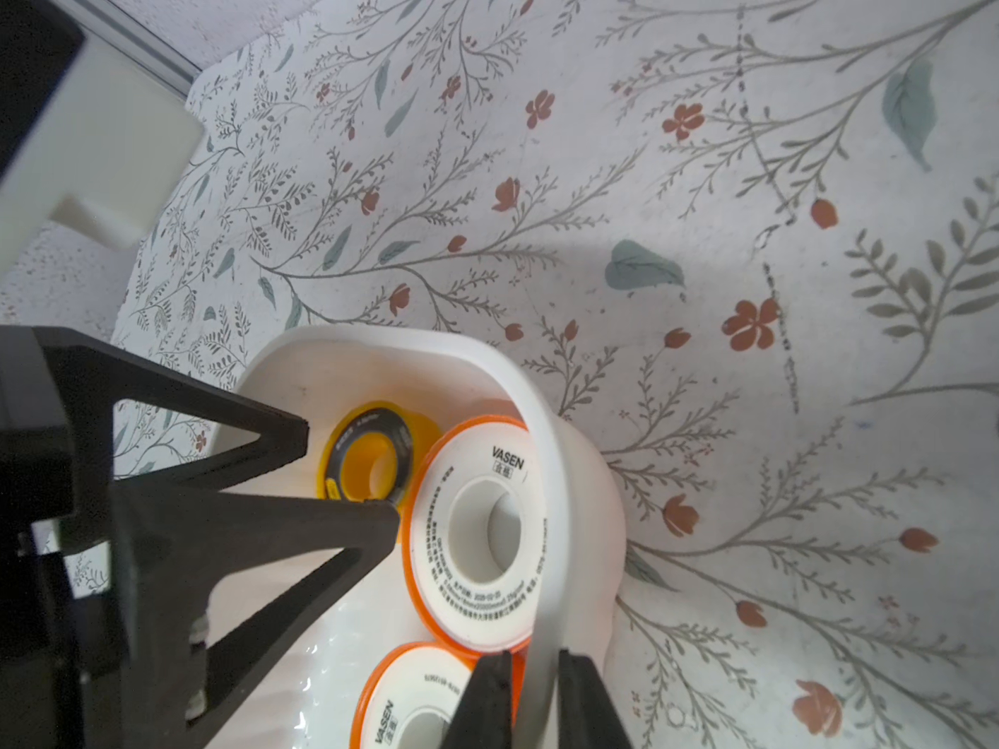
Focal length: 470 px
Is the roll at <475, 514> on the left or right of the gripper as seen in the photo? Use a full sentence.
With the gripper as reference, the roll at <475, 514> sits to the left.

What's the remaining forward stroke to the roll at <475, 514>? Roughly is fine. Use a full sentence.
The forward offset of the roll at <475, 514> from the gripper's fingertips along the approach axis is 72 mm.

